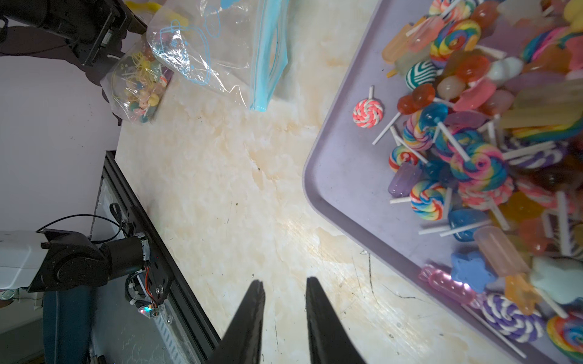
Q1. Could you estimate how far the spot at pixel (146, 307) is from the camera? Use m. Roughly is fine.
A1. Roughly 0.38 metres.

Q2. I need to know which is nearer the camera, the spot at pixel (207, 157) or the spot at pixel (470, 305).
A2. The spot at pixel (470, 305).

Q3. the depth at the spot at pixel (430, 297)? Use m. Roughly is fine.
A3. Roughly 0.15 metres.

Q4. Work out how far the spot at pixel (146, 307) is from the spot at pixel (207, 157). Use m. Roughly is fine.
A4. Roughly 0.30 metres.

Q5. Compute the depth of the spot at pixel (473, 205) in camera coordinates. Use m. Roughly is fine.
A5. Roughly 0.13 metres.

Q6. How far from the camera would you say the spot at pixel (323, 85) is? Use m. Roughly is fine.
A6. Roughly 0.21 metres.

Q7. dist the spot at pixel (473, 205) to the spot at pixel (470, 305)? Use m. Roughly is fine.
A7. Roughly 0.07 metres.

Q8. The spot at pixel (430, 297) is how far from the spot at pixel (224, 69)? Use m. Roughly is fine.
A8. Roughly 0.27 metres.

